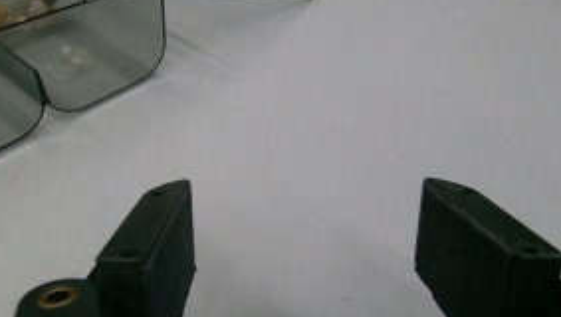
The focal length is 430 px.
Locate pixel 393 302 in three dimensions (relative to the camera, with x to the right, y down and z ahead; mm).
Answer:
(36, 46, 136)

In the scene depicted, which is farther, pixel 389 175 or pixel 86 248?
pixel 389 175

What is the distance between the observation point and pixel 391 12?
0.928ft

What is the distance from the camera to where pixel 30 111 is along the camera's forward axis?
15.9 centimetres

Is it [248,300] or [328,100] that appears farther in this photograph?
[328,100]

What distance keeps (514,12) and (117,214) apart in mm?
296

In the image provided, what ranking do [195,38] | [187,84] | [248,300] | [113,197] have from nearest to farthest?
1. [248,300]
2. [113,197]
3. [187,84]
4. [195,38]

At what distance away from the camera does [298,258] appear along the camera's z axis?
14.3 centimetres

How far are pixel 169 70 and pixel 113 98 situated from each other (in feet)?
0.104

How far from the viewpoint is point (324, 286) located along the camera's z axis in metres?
0.137

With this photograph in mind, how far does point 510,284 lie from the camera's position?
0.067m

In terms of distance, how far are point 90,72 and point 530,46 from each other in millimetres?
255

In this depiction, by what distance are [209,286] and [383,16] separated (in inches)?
8.38

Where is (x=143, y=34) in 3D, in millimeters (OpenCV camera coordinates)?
(-58, -52, 184)

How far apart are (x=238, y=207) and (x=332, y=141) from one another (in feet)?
0.179

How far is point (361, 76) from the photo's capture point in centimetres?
22.6

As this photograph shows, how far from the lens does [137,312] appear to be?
65 millimetres

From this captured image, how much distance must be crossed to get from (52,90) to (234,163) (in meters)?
0.074

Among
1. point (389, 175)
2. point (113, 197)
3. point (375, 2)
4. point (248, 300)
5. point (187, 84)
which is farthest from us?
point (375, 2)

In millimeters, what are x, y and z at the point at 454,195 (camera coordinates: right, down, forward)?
(35, 7, 88)

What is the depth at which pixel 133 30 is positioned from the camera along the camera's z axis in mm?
179

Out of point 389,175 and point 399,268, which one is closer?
point 399,268

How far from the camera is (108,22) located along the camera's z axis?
166 millimetres
